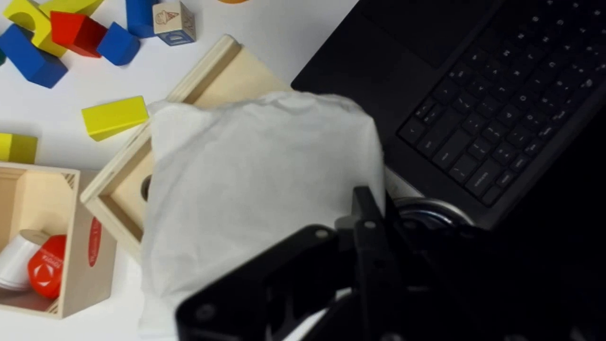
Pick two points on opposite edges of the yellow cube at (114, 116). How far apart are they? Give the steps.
True size ≈ 3.0 cm
Opposite edges: (111, 102), (119, 132)
Apparent size = sqrt((119 - 111)^2 + (132 - 102)^2) = 31 px
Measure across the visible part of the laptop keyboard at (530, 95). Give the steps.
True size ≈ 10.5 cm
Opposite edges: (471, 44), (563, 124)
Apparent size = sqrt((563 - 471)^2 + (124 - 44)^2) = 122 px
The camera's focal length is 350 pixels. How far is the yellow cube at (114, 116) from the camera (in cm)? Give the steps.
Depth = focal length * true size / apparent size = 350 * 3.0 / 31 = 33.9 cm
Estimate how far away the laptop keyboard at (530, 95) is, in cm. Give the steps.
Depth = focal length * true size / apparent size = 350 * 10.5 / 122 = 30.1 cm
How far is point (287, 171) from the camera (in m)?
0.17
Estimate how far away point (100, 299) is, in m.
0.35
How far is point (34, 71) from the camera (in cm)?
35.3
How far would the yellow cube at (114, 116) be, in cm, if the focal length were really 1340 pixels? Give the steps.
Depth = focal length * true size / apparent size = 1340 * 3.0 / 31 = 129.7 cm
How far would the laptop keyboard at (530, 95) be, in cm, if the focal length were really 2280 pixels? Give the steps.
Depth = focal length * true size / apparent size = 2280 * 10.5 / 122 = 196.2 cm
